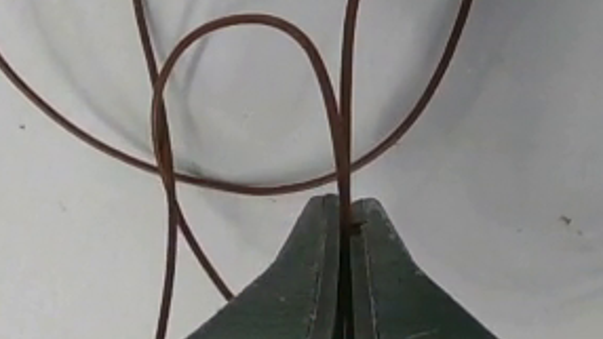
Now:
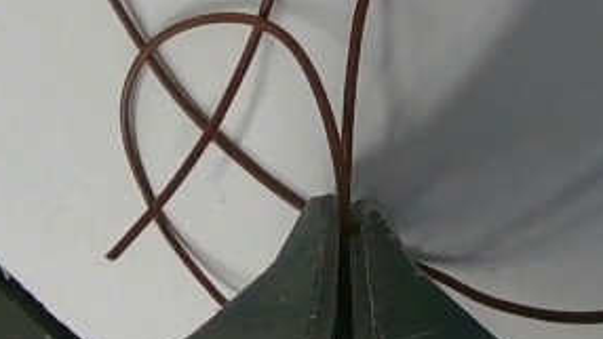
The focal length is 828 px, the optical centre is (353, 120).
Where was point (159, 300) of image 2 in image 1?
[24, 323]
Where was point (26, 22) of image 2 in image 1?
out of view
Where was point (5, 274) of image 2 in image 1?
out of view
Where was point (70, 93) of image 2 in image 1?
out of view
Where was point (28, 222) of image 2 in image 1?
out of view
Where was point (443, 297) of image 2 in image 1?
on the gripper
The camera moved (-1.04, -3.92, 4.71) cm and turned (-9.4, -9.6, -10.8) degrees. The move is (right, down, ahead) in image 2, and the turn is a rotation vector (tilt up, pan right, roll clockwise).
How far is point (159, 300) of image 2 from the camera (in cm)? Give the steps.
Same point in image 1: (24, 323)
Lens distortion: small
With the camera's turn undone = (24, 323) rotated by (9.4, 9.6, 10.8) degrees = (163, 130)
Shift in y = 130 - 300 = -170 px
Pixels from centre = 130 - 120 = 10 px
Depth = (focal length * move down - pixels from centre * move ahead) / shift = (828 * (-3.92) - 10 * 4.71) / (-170) = (-3245.76 - 47.1) / (-170) = -3292.86 / (-170) = 19.4 cm
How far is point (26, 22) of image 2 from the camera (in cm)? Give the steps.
Same point in image 1: out of view, so can't triangulate
Depth: about 17.6 cm
